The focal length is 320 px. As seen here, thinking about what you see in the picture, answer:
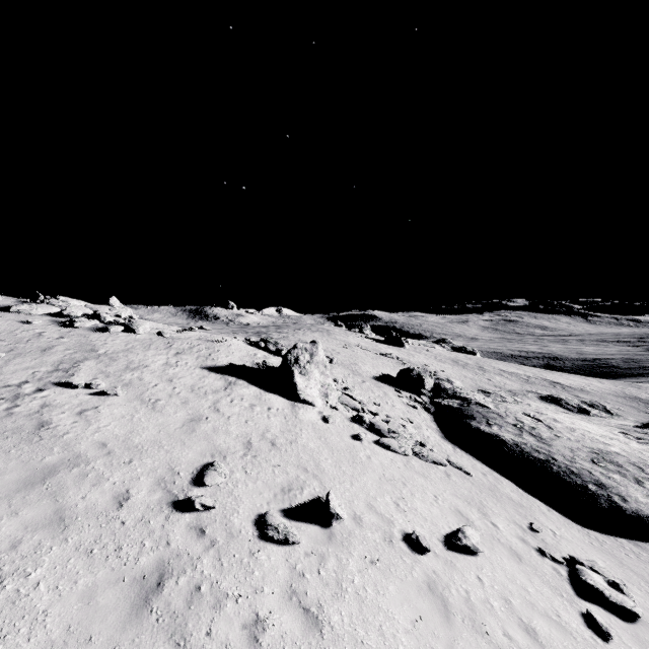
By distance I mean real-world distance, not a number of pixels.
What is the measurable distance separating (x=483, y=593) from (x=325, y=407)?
10.0 meters

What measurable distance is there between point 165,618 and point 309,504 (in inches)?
171

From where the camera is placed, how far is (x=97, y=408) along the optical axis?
36.1 feet

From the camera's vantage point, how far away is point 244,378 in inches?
660

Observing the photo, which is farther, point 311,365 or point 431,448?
point 311,365

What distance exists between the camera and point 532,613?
760 centimetres

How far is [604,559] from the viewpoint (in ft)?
36.1

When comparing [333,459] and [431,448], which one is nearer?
[333,459]

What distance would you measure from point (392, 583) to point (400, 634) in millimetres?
1139

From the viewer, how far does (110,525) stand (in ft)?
22.3

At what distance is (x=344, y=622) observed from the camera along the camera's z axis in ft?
19.9

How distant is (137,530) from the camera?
6832 millimetres

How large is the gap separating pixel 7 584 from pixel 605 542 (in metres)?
17.7

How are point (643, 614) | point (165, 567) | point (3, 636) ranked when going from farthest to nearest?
1. point (643, 614)
2. point (165, 567)
3. point (3, 636)

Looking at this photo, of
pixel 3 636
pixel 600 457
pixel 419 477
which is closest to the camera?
pixel 3 636

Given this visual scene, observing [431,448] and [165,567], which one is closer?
[165,567]

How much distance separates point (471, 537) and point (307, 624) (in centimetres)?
577

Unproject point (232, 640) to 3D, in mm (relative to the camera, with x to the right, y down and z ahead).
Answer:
(-1491, 5133, 5273)

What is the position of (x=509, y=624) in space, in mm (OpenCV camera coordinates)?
(4041, 6543, 7086)

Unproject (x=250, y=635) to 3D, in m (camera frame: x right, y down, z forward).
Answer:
(-1.23, 5.19, 5.42)

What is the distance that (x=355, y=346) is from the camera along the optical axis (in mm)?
46875

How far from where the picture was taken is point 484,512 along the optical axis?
11.6m

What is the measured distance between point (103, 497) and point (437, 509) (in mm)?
9730
